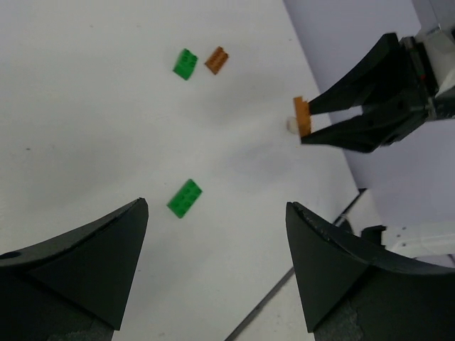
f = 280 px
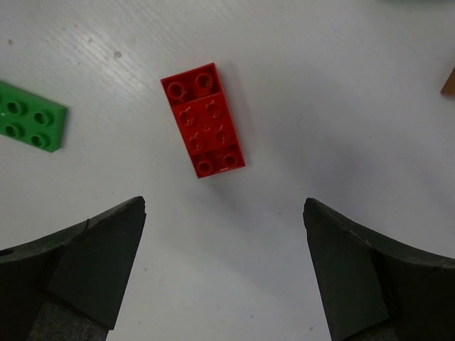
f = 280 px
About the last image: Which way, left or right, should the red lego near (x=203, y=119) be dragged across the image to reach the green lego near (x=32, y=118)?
left

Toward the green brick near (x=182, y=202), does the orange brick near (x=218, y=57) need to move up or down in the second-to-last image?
down

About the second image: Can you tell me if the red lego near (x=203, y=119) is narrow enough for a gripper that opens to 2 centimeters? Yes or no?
no

